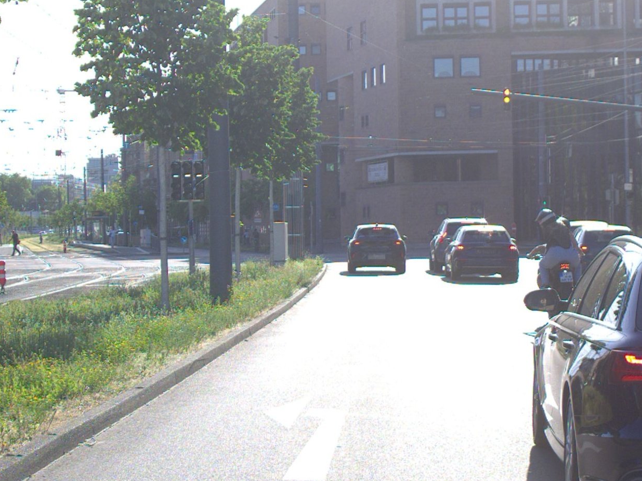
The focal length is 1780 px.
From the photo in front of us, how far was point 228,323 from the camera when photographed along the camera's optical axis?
2290 centimetres

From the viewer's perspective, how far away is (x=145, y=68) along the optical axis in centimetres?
2510

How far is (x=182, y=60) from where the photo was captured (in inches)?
983

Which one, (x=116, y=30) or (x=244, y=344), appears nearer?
(x=244, y=344)

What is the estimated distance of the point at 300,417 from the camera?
14.0 metres

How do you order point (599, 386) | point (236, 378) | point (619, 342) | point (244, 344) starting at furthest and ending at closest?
point (244, 344), point (236, 378), point (619, 342), point (599, 386)

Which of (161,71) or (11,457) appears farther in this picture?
(161,71)

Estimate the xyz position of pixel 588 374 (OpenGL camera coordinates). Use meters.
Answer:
(1.33, -0.67, -8.94)

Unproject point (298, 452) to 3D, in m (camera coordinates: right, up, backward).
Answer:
(-0.15, -1.41, -11.87)

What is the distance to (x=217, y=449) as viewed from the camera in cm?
1206

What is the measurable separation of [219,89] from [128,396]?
11.3 metres

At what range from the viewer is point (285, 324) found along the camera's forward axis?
26.1 metres

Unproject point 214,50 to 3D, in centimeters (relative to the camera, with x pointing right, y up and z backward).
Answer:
(-149, 264, -2490)

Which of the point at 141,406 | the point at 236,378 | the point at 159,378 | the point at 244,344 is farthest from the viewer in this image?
the point at 244,344

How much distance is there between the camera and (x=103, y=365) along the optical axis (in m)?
16.4

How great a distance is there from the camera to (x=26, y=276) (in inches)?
1741

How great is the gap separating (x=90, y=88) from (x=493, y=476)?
49.5 feet

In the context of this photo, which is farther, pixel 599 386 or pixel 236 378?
pixel 236 378

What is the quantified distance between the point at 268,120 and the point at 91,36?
35.7ft

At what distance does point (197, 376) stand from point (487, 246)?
3000cm

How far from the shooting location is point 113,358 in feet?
57.1

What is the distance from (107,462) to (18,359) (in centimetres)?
611

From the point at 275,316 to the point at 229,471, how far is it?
49.9ft
